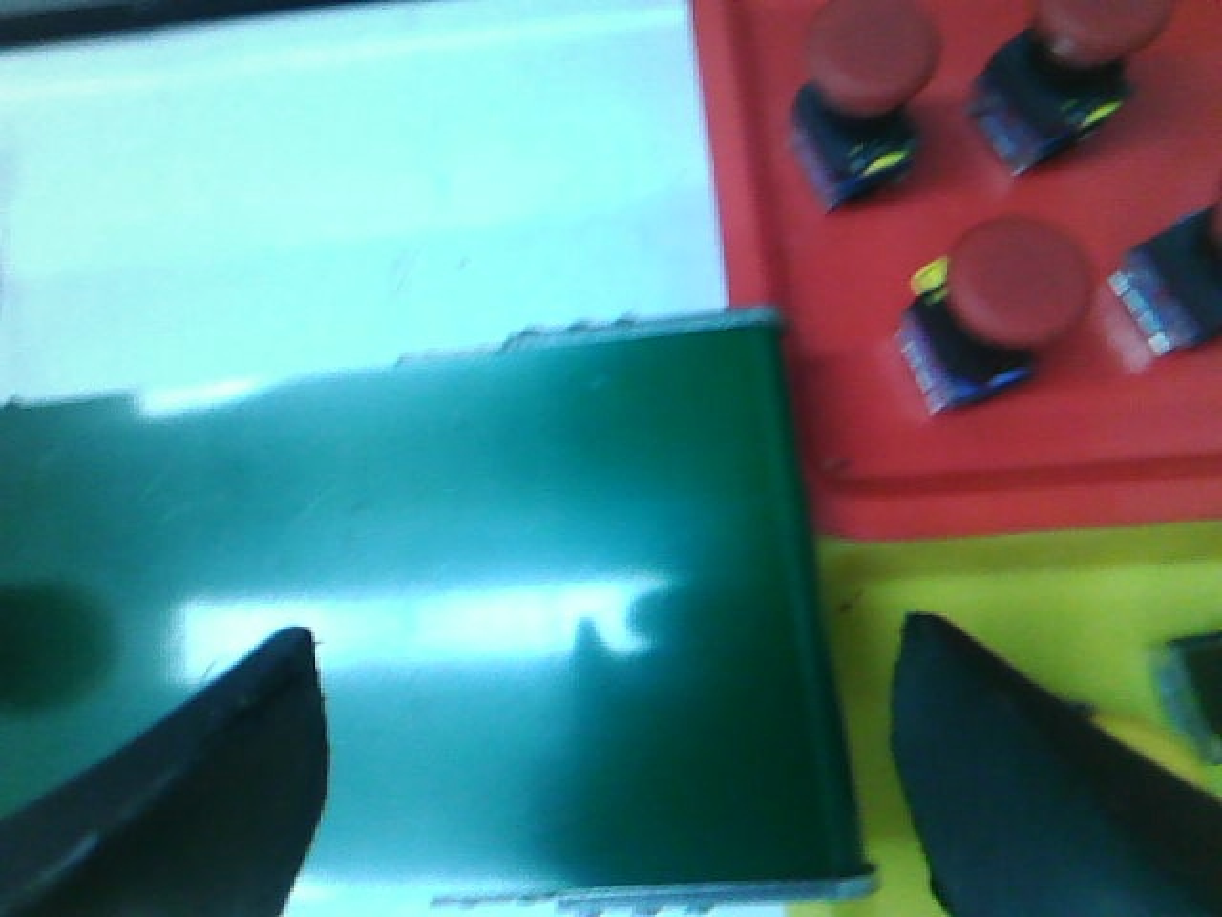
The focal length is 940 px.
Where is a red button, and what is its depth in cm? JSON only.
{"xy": [875, 48], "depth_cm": 26.9}
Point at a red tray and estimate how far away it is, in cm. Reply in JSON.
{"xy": [1110, 440], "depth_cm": 31.2}
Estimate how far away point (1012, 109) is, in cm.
31.8
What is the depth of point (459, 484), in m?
0.262
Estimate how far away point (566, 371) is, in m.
0.265
